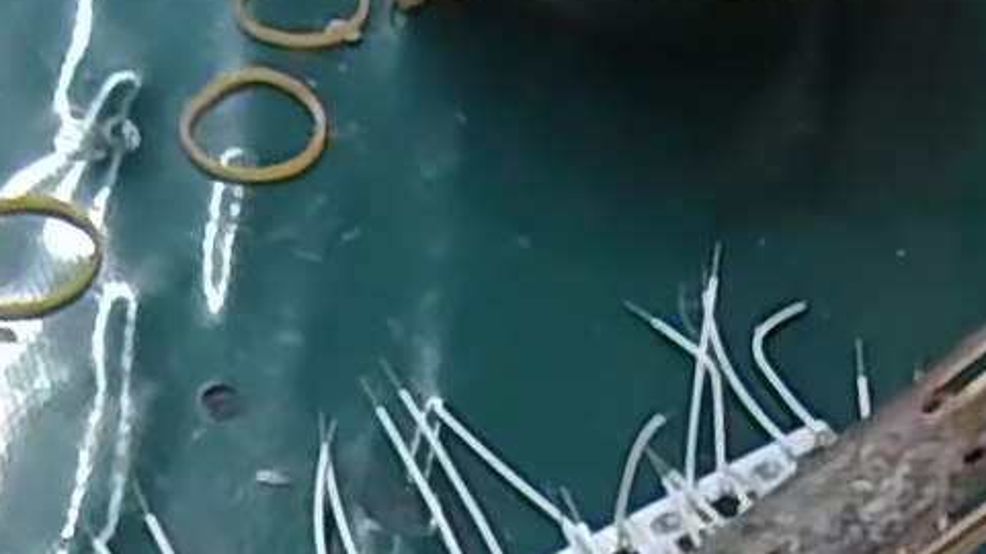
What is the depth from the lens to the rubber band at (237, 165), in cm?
29.2
